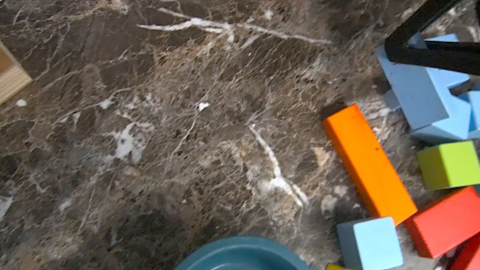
the orange bar at [384, 195] grip opening: 3.3 centimeters
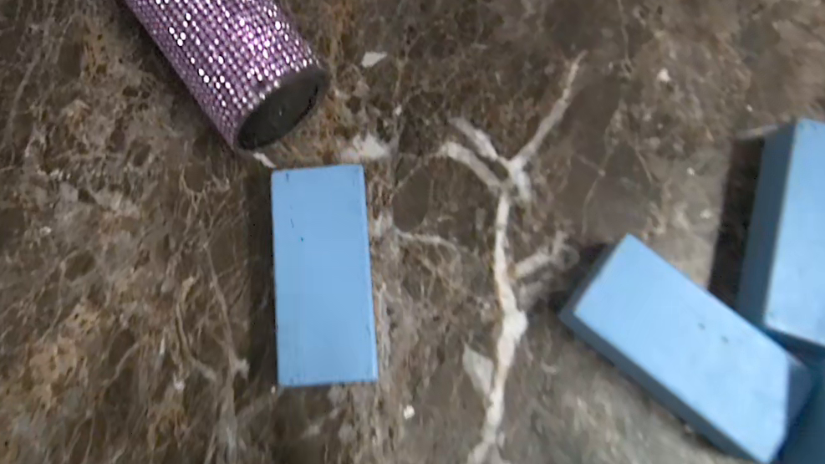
the narrow light blue block at [317, 199] grip opening: 2.8 centimeters
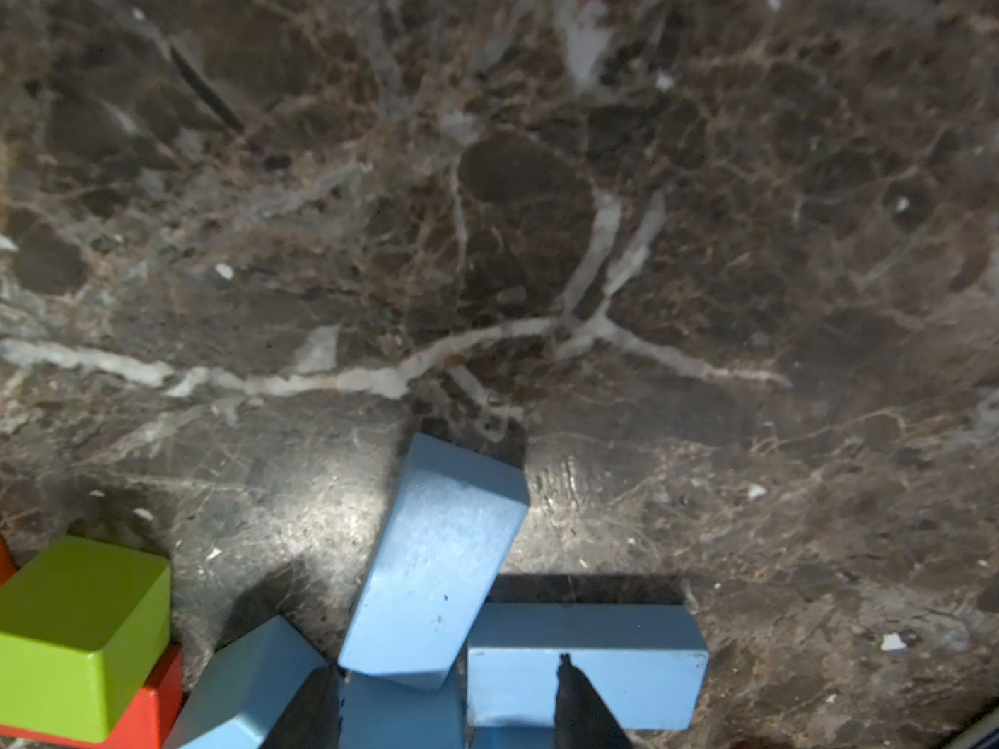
the blue block at [459, 511] grip opening: 2.8 centimeters
